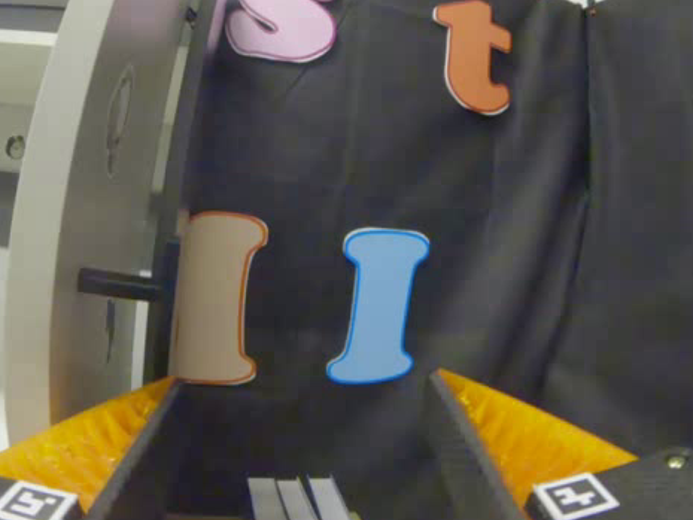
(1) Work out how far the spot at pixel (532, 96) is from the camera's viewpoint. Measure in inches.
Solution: 33.1 inches
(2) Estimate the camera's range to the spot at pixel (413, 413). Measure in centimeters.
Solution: 91.3 centimeters
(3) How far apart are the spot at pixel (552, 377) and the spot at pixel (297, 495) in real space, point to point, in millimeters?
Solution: 594 millimeters
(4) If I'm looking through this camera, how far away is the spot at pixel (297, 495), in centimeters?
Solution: 60.2 centimeters
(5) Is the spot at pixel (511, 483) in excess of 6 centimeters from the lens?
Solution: yes
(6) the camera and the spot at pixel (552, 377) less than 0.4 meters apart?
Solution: no
